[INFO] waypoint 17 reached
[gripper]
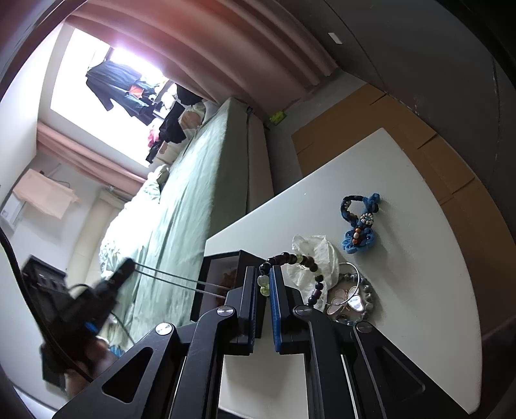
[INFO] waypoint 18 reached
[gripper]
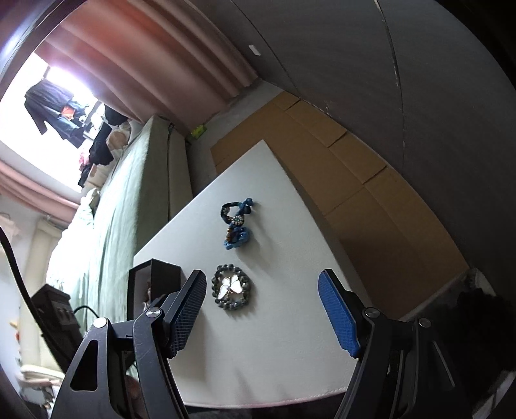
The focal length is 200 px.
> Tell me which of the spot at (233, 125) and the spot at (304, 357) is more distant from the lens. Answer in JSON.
{"value": "spot at (233, 125)"}
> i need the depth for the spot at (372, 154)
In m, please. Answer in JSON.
{"value_m": 0.655}
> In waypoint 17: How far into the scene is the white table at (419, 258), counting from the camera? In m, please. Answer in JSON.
{"value_m": 0.141}
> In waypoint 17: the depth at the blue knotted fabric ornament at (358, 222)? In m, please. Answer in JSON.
{"value_m": 0.183}
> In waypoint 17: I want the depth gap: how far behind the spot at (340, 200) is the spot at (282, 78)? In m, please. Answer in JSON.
{"value_m": 0.947}
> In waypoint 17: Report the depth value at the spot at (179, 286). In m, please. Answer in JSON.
{"value_m": 0.489}
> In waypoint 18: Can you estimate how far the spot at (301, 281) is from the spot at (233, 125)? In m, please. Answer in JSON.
{"value_m": 1.335}
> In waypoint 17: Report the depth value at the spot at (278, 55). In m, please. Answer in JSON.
{"value_m": 1.052}
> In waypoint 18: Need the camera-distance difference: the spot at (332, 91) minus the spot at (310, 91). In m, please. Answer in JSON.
{"value_m": -0.185}
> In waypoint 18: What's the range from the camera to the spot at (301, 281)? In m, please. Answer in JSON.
{"value_m": 0.200}
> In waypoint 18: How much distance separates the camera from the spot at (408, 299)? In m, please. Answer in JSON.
{"value_m": 0.429}
